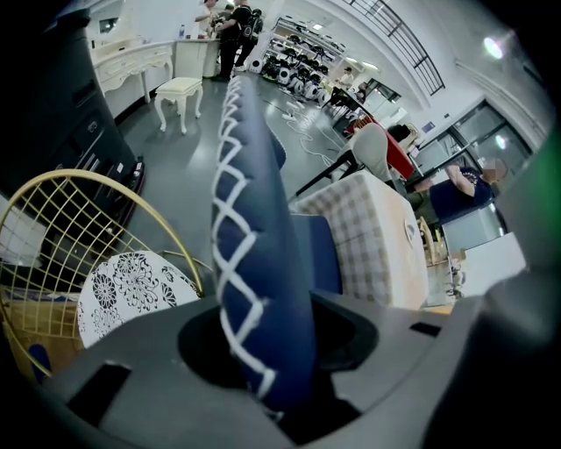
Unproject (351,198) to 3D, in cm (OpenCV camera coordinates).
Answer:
(31.1, -10.9, 51.2)

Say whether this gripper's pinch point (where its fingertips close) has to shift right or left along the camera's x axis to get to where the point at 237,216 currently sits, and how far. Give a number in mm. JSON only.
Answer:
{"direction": "left", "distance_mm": 26}

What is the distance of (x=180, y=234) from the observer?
0.693m

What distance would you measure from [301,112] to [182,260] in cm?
273.1

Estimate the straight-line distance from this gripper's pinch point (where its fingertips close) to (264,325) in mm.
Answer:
63

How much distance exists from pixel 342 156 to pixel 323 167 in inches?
37.05

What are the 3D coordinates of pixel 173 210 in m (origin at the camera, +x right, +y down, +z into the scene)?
(-0.658, -0.091, 0.714)

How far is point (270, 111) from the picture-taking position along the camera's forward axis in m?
1.561

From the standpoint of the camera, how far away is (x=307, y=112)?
2015 mm

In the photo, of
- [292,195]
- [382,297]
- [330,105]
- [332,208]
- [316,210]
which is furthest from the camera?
[330,105]

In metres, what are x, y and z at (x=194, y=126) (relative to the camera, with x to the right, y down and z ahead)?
(-0.803, -0.942, 0.977)

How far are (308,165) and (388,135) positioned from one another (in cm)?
110.5

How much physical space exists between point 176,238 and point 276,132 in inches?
64.47

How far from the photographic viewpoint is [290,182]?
118.5cm

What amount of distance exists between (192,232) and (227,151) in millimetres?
831

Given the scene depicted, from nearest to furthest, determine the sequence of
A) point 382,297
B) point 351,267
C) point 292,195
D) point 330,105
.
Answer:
point 382,297, point 351,267, point 292,195, point 330,105

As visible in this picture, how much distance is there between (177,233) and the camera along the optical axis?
2.257ft

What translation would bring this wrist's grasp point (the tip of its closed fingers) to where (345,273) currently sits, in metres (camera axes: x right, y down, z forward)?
(0.271, 0.147, 0.378)

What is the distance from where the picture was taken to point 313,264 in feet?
1.623

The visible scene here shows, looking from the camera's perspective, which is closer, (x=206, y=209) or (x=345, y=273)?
(x=345, y=273)

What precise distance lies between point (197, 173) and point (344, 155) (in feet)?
3.222

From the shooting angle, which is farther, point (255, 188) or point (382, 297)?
point (382, 297)

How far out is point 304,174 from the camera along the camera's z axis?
1.304 meters

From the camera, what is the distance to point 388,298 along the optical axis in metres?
0.306

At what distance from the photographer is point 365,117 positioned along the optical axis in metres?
1.255

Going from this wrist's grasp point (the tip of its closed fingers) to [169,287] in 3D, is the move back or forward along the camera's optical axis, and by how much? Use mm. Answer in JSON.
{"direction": "forward", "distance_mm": 126}

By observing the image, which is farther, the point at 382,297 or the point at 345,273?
the point at 345,273
